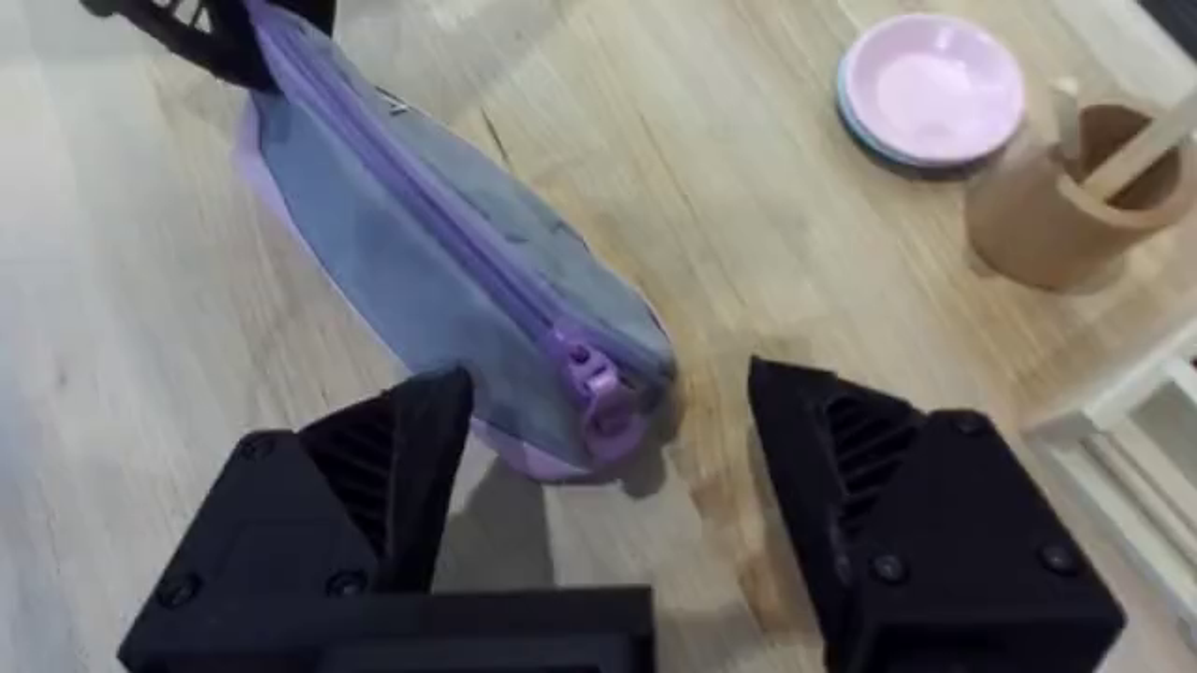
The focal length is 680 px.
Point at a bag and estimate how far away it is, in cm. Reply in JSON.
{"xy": [455, 260], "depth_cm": 20.1}
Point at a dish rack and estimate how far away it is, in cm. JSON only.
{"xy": [1108, 447], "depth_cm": 26.3}
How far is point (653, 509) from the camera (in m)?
0.268
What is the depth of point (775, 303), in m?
0.294
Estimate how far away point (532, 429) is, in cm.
22.8
